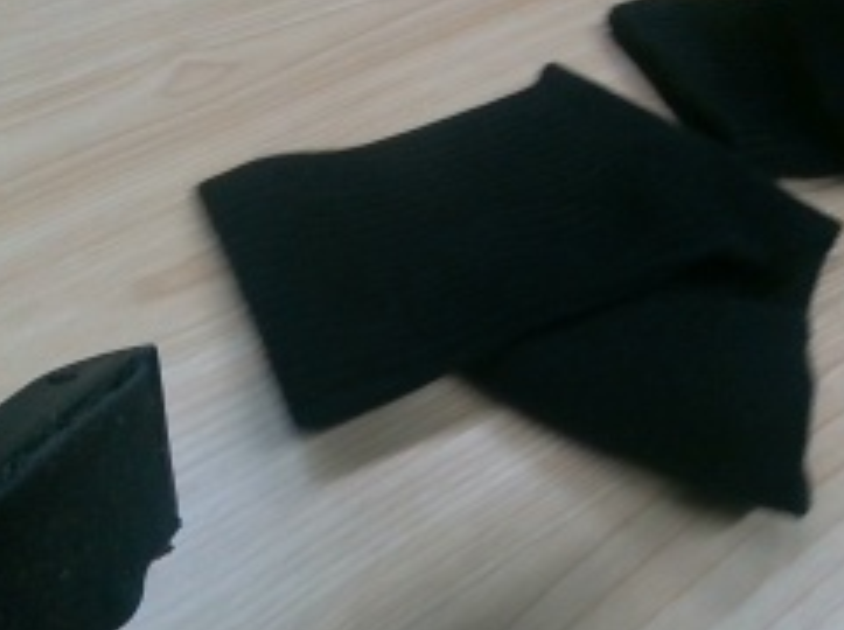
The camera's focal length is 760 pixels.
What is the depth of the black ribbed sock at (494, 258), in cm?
17.5
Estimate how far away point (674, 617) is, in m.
0.143
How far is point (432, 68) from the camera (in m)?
0.211
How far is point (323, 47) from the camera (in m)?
0.212
